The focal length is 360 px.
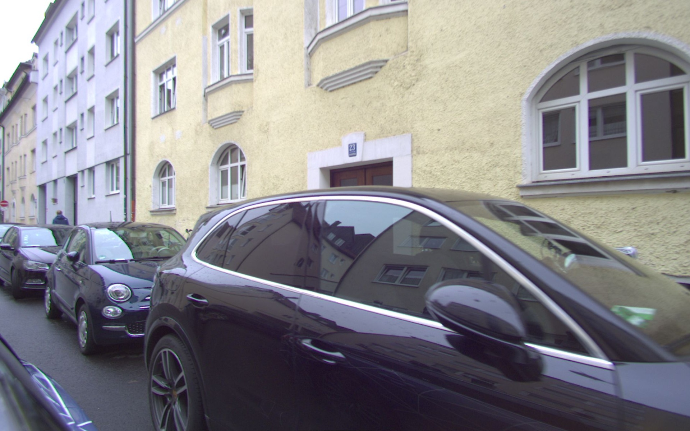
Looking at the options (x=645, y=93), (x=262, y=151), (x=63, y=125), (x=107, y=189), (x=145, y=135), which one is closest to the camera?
(x=645, y=93)

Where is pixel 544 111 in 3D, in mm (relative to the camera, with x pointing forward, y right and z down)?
(4859, 2779, -1350)

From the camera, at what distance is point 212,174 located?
33.1ft

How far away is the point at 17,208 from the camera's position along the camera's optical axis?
30.5 m

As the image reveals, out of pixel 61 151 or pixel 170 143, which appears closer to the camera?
pixel 170 143

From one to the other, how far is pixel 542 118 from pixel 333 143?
11.7 feet

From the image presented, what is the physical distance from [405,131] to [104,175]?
588 inches

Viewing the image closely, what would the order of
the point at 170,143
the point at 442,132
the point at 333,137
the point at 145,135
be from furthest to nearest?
the point at 145,135 > the point at 170,143 > the point at 333,137 > the point at 442,132

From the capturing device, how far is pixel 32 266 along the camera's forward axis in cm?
706

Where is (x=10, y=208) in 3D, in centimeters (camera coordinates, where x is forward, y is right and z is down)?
(3277, -3011, -48)

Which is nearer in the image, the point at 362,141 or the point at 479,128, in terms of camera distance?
the point at 479,128

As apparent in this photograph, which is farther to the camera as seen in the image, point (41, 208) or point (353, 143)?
point (41, 208)

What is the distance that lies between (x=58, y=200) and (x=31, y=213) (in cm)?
906

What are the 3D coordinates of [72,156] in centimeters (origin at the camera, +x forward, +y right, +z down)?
(1925, -1436, -303)

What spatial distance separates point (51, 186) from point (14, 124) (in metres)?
15.4

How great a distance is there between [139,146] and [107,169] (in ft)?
11.6

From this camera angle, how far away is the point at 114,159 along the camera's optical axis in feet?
48.7

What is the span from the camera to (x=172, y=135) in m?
11.6

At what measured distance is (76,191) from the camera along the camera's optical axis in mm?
20053

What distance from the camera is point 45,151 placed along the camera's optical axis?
79.1 ft

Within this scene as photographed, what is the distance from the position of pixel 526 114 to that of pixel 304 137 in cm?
428

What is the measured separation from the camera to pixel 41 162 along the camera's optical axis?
78.8ft

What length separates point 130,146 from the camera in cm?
1384
